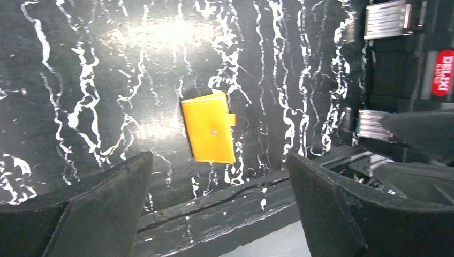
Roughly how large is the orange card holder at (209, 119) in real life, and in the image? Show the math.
True size ≈ 11.0 cm
Opposite edges: (205, 96), (219, 162)
Size in the image = √((219 − 205)² + (162 − 96)²) = 67 px
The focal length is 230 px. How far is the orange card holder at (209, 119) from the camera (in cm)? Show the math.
Depth = focal length × true size ÷ size in the image = 230 × 11.0 ÷ 67 = 37.8 cm
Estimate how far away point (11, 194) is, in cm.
31.3
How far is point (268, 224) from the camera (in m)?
0.52
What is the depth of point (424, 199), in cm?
17.1
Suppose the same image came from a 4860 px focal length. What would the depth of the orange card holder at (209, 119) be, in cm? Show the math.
Depth = focal length × true size ÷ size in the image = 4860 × 11.0 ÷ 67 = 797.9 cm
